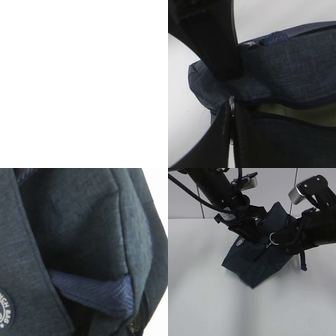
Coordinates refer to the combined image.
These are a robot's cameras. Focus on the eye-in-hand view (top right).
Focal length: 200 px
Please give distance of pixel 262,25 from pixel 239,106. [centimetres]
35.6

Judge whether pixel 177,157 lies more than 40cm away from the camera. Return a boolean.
False

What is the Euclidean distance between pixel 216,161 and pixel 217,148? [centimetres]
0.9

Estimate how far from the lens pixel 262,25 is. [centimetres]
44.1

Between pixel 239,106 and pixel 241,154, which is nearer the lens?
pixel 241,154

